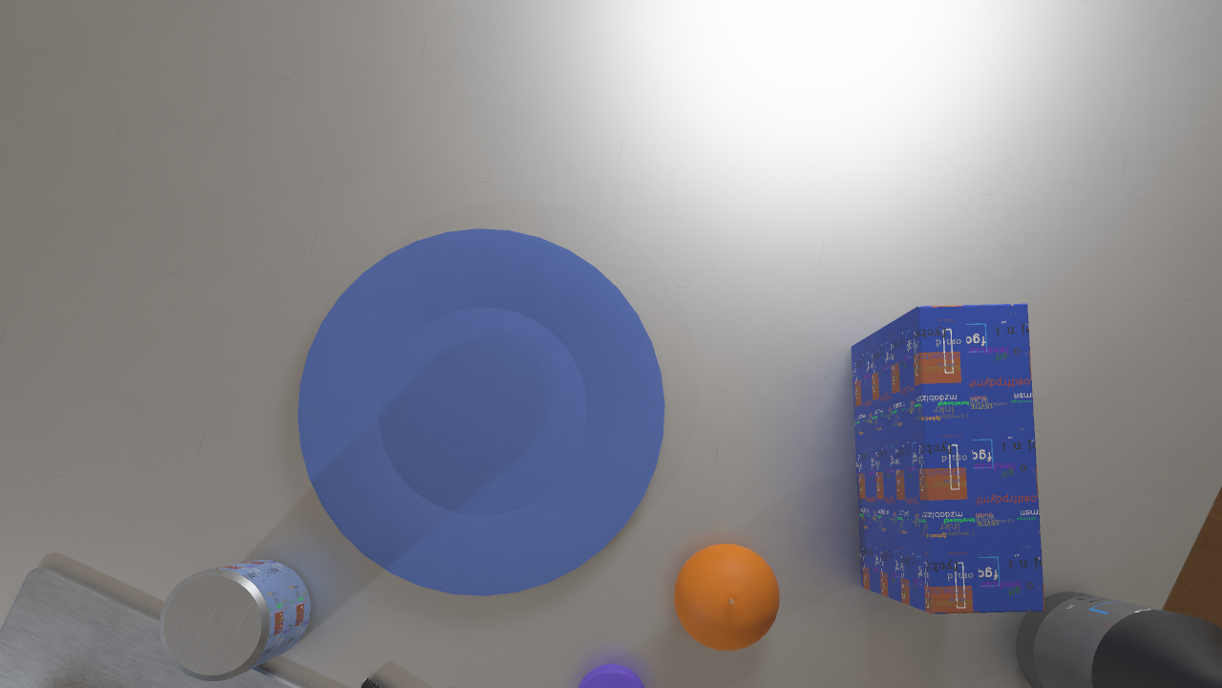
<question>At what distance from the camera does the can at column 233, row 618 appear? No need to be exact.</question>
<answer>About 83 cm</answer>
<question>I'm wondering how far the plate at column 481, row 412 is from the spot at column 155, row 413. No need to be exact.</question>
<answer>About 23 cm</answer>
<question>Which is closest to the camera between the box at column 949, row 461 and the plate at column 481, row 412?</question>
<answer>The box</answer>
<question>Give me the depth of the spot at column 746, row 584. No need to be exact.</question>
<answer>About 89 cm</answer>
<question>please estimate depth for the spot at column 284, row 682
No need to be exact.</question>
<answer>About 93 cm</answer>
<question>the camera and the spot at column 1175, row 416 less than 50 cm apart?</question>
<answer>No</answer>
